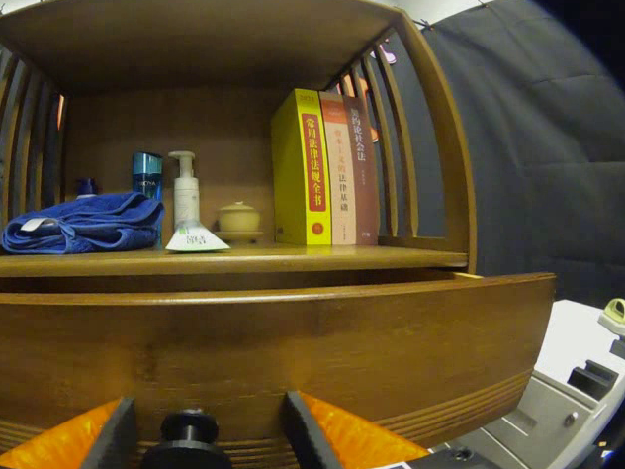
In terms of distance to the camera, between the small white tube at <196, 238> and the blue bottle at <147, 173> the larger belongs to the blue bottle.
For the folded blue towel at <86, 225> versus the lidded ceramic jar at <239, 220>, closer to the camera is the folded blue towel.
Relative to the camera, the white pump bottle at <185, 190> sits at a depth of 514mm.
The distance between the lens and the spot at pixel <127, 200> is 353mm.
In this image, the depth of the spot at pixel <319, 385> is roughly 152mm.
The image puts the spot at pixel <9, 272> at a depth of 173mm.
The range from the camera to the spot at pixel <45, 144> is 402mm.
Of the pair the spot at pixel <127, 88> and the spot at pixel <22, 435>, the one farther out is the spot at pixel <127, 88>.
